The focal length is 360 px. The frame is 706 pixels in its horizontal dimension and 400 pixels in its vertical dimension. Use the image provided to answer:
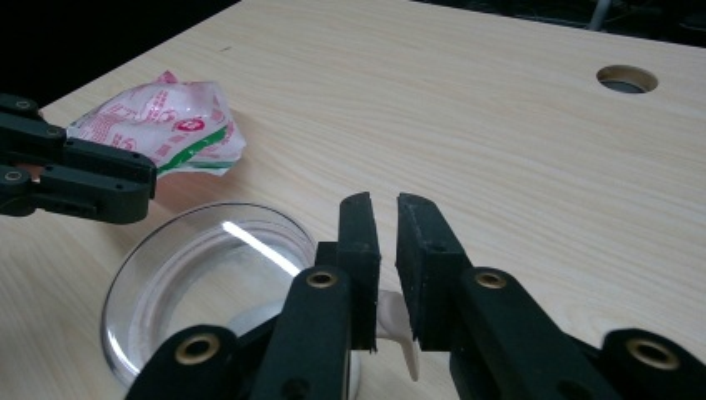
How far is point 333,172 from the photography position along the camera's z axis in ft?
1.003

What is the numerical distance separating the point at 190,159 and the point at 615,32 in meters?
1.754

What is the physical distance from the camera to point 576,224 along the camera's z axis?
246 mm

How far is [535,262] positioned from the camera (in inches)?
9.11

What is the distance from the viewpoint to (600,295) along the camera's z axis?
0.213 metres

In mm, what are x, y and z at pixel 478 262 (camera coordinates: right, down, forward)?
(82, 41, 236)

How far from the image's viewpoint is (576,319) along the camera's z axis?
20.5 cm

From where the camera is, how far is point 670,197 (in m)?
0.250

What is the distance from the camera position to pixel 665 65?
347 mm

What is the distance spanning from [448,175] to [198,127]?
0.652 ft

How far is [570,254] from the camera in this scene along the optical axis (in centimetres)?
23.2

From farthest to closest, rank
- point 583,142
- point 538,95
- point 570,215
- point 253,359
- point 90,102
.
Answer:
point 90,102 → point 538,95 → point 583,142 → point 570,215 → point 253,359

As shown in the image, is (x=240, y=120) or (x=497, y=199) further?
(x=240, y=120)

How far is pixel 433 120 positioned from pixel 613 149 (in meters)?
0.145

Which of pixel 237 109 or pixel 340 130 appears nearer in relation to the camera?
pixel 340 130

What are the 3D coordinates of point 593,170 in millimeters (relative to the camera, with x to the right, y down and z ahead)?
(184, -22, 273)

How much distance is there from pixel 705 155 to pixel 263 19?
0.527m

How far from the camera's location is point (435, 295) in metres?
0.074

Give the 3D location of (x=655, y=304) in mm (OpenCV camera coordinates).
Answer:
(173, 60, 206)

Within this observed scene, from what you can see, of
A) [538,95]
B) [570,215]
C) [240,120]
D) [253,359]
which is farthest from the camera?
[240,120]

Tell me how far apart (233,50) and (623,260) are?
0.471 m

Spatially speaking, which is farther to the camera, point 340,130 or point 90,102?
point 90,102

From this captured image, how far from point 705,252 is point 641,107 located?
14.9 cm
